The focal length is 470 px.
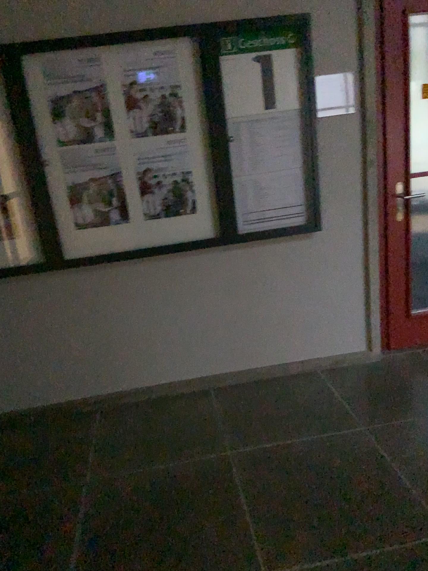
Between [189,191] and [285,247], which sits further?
[285,247]

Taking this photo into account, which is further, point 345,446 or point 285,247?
point 285,247

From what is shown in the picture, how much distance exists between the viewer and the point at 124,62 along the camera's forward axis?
7.84 ft

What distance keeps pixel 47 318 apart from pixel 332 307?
169 cm

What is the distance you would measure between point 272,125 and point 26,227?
1.43 metres

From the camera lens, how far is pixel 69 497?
2.07m

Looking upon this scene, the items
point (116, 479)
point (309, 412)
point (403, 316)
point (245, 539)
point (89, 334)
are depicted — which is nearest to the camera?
point (245, 539)

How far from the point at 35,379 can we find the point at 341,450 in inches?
68.6

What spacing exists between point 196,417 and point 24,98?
1.88 m

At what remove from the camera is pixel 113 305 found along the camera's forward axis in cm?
272

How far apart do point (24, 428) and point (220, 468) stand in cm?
119

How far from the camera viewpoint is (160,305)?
276 cm

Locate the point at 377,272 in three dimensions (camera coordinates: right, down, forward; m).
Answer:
(1.03, -0.04, 2.97)

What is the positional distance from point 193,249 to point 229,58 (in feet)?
3.37

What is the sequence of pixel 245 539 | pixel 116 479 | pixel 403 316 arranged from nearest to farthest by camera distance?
pixel 245 539
pixel 116 479
pixel 403 316

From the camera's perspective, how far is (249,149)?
2.60 metres

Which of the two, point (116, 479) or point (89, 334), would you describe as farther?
point (89, 334)

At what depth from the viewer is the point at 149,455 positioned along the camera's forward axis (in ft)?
7.58

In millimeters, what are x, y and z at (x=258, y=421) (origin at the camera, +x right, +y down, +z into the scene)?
(239, 747, 2482)

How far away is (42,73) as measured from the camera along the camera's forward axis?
2.35 meters

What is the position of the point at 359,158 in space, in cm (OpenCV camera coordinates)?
(84, -69, 271)

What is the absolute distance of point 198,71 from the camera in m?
2.43

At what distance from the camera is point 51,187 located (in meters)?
2.47
